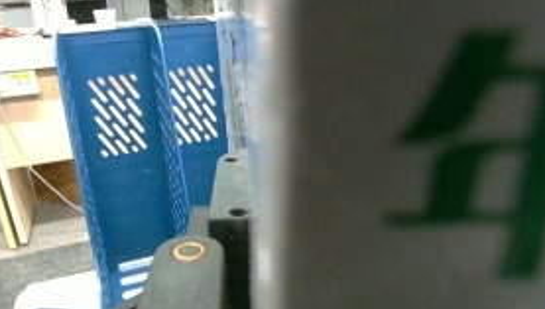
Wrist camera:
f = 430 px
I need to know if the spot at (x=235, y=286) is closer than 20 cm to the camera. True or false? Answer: true
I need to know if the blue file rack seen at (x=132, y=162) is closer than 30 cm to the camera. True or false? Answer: false
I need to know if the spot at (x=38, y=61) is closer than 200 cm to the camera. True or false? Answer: true
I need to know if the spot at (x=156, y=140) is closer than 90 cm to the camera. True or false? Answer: true
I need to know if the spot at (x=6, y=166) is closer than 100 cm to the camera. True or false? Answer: false
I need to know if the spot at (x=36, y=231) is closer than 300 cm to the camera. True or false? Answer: true
